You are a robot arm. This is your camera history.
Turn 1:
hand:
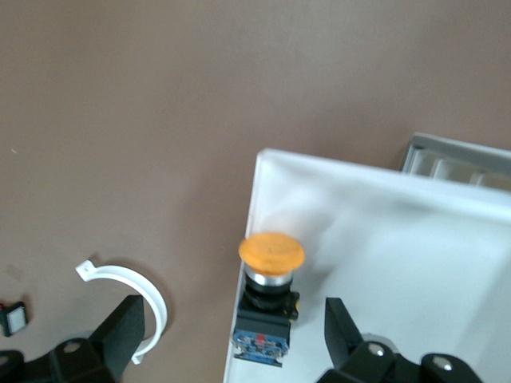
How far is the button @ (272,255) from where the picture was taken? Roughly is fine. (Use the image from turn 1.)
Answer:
181 mm
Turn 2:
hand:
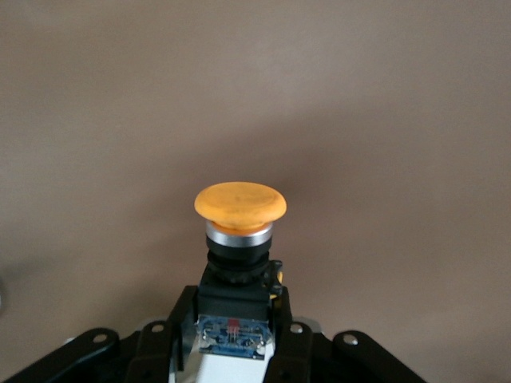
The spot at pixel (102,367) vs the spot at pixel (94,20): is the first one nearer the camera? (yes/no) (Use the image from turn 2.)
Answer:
Yes
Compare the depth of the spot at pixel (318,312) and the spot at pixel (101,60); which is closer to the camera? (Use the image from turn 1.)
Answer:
The spot at pixel (318,312)
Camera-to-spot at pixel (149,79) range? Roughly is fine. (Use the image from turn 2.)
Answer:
444 mm
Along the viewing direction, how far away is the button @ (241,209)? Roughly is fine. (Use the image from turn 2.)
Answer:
126 mm
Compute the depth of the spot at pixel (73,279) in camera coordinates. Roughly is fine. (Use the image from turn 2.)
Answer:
559 mm
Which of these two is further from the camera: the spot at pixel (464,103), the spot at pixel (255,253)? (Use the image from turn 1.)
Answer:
The spot at pixel (464,103)
